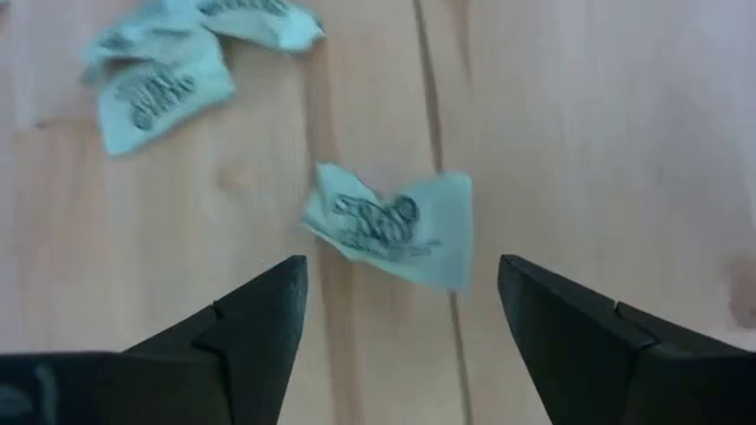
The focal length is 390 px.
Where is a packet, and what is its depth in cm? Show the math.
Location: (390, 224)
Opposite edges: (302, 219), (473, 232)
Size in the image = √((473 − 302)² + (232 − 219)²) = 171 px
Actual size ≈ 5.8 cm
Distance from the camera = focal length × actual size ÷ size in the image = 390 × 5.8 ÷ 171 = 13.2 cm
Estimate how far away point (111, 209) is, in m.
0.153
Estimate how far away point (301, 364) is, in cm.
13.4
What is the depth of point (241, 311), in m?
0.071
